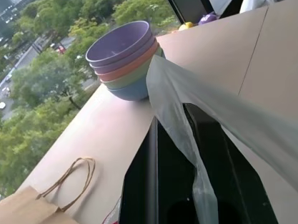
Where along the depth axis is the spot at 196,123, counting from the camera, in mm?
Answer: Approximately 73 mm.
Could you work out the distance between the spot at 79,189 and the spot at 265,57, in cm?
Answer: Approximately 33.4 cm.
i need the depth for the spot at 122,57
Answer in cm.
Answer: Approximately 47.1 cm.
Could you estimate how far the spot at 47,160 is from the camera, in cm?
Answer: Approximately 57.3 cm.
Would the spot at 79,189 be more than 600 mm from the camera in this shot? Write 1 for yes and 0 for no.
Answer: 0
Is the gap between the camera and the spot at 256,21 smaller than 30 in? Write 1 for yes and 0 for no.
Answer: 1
